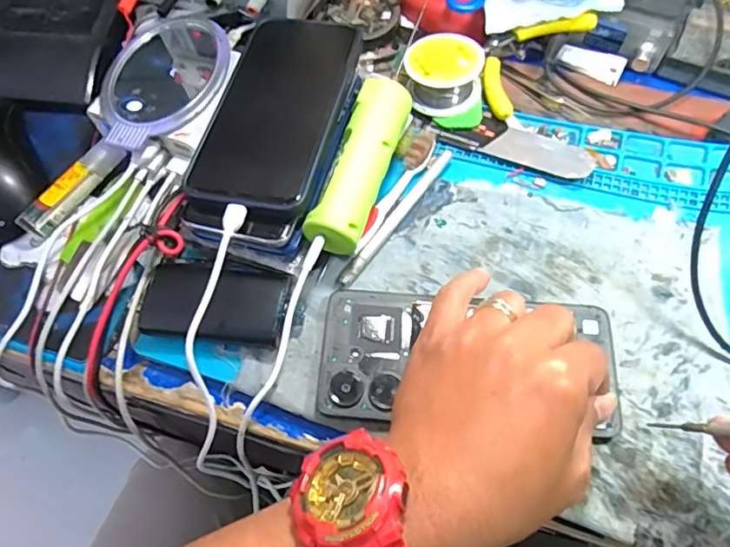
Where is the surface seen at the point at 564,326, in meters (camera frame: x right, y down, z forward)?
(0.099, 0.026, 0.271)

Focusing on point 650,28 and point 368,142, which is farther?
point 650,28

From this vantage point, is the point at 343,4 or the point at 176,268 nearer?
the point at 176,268

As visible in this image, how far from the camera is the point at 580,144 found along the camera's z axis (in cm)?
38.8

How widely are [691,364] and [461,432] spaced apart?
0.17 meters

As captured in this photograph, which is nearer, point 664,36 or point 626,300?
point 626,300

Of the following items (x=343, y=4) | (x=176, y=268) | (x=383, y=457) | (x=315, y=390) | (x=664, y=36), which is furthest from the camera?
(x=343, y=4)

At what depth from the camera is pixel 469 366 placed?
248 mm

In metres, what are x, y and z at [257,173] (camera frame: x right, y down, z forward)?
(-0.077, -0.072, 0.395)

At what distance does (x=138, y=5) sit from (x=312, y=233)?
291 mm

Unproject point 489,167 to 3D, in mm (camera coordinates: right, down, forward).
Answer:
(87, -75, 384)

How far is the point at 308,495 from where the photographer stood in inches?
9.04

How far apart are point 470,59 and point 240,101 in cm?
16.3

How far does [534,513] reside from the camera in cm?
23.2

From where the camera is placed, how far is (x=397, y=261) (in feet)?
1.17

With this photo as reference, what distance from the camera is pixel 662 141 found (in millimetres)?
379

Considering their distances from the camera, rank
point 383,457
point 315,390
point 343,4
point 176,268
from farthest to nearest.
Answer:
1. point 343,4
2. point 176,268
3. point 315,390
4. point 383,457

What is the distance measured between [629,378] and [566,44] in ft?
0.85

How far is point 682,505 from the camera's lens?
0.28 meters

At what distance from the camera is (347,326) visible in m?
0.33

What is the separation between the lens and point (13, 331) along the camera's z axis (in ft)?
1.15

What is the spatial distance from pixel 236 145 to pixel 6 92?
0.20 meters

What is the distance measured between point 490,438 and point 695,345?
0.555 ft
